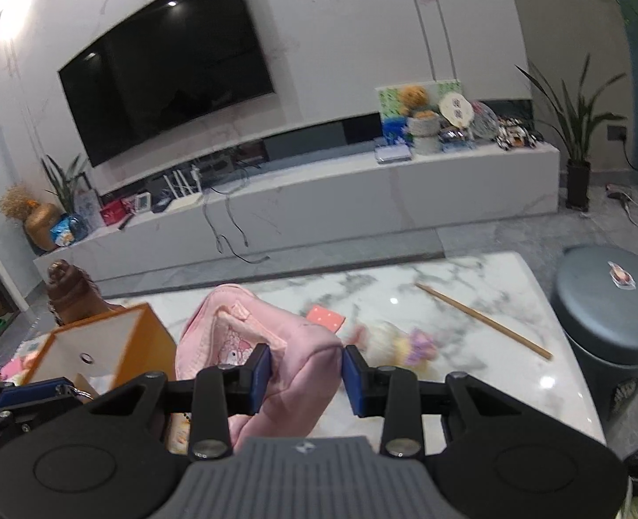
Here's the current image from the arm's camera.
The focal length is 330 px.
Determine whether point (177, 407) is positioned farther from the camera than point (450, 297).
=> No.
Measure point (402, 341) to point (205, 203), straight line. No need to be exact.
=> Roughly 136 cm.
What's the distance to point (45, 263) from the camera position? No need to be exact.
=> Roughly 187 cm.
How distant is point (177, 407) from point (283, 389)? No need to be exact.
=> Roughly 5 cm.
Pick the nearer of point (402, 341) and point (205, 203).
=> Point (402, 341).
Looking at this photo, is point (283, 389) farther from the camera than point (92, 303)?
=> No.
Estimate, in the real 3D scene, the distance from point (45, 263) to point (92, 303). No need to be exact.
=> Roughly 207 cm.
